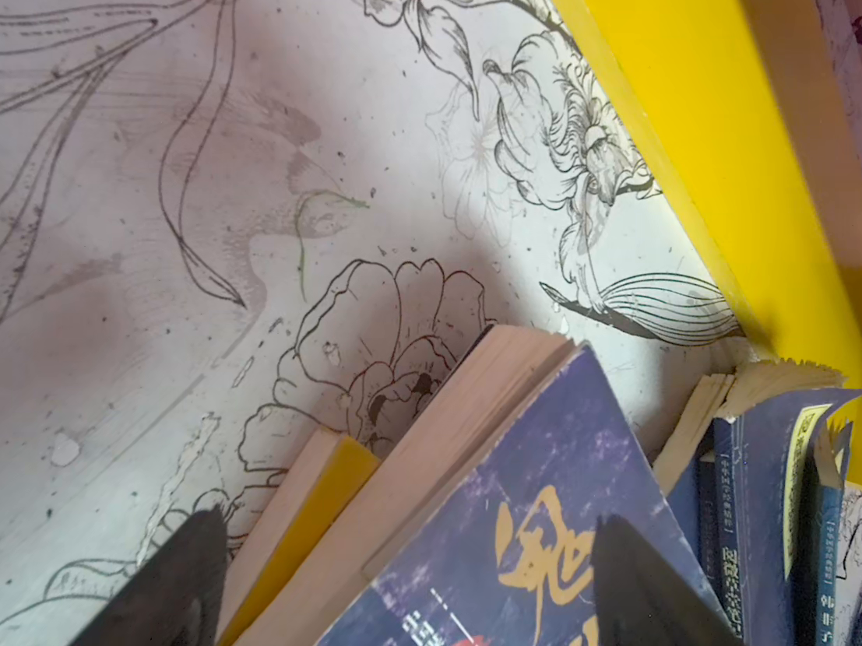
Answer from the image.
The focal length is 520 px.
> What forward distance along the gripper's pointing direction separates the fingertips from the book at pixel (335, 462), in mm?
39mm ahead.
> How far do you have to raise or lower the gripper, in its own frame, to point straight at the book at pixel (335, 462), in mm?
It's 22mm down.
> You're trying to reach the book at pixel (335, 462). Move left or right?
Left!
